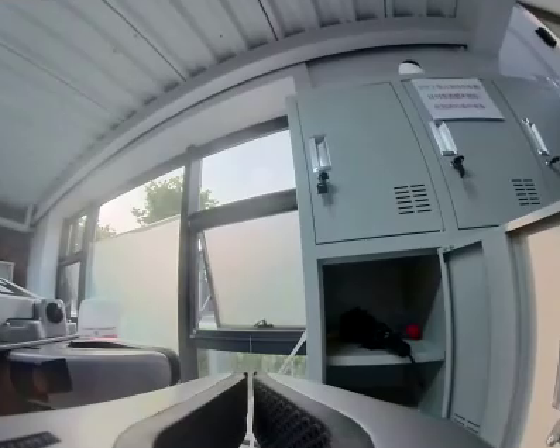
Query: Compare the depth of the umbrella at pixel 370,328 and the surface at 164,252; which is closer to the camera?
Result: the umbrella at pixel 370,328
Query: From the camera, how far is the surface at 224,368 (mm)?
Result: 1205 mm
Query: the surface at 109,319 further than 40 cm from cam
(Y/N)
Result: Y
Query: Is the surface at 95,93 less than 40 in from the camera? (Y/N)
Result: N
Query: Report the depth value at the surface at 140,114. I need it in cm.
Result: 156.6 cm
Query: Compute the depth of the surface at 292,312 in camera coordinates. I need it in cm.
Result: 124.0 cm
